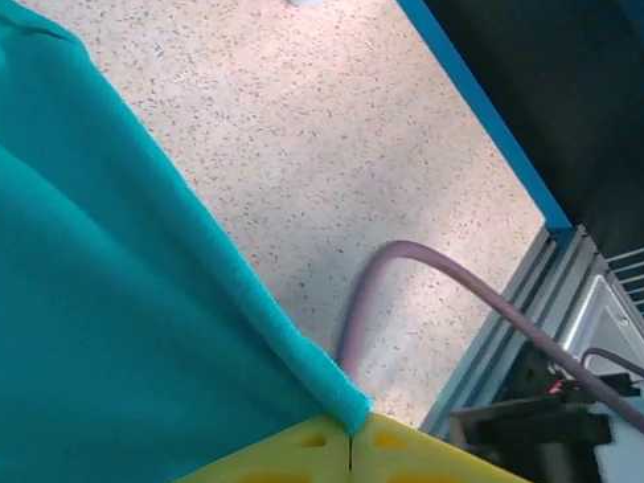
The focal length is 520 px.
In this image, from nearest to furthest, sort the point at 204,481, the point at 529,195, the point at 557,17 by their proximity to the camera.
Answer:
the point at 204,481
the point at 557,17
the point at 529,195

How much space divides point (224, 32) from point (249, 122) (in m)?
0.083

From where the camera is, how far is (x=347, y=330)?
0.400 meters

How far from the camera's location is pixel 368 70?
0.520 meters

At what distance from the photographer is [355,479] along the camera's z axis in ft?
0.219

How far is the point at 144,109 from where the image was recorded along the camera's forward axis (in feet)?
1.215

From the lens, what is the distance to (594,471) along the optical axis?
211mm

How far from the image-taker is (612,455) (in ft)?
0.676

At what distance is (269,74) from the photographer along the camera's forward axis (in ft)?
1.461

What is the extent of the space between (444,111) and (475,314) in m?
0.229

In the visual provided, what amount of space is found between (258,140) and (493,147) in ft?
1.041

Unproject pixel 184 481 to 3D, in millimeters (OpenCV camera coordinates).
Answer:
(-18, 32, 68)

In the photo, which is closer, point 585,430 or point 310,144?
point 585,430

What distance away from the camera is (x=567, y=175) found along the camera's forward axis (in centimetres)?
63.4

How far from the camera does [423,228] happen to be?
491mm

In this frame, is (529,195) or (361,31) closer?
(361,31)

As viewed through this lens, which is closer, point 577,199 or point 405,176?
point 405,176

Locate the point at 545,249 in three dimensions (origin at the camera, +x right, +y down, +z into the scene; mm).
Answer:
(273, 10, 615)

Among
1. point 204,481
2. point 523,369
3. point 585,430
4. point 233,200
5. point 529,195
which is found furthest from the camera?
point 529,195

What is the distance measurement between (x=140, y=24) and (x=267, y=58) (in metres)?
0.106

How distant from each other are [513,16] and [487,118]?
11.6 cm

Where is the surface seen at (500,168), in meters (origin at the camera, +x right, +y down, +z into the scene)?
(0.210, -0.085, 0.596)

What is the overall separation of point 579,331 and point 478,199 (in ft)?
0.659
